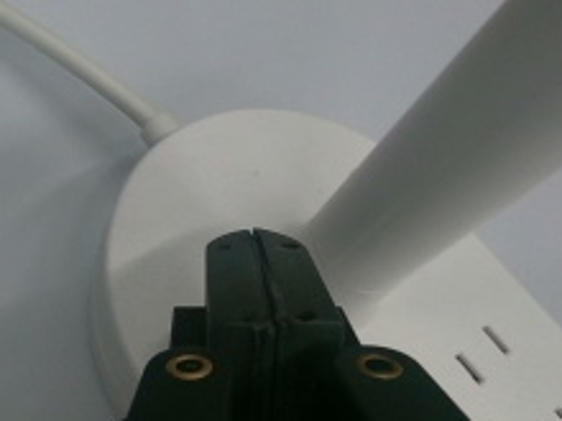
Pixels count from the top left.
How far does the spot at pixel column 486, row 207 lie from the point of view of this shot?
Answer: Roughly 92 mm
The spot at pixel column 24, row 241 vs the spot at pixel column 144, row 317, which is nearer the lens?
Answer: The spot at pixel column 144, row 317
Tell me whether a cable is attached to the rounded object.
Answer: Yes, a white one.
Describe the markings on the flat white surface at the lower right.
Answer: It has pairs of short, dark, parallel slots like those of a power outlet.
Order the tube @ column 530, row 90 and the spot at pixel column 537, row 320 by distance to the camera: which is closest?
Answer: The tube @ column 530, row 90
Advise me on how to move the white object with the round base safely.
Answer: Unplug it first, then lift it gently without tugging the cord.
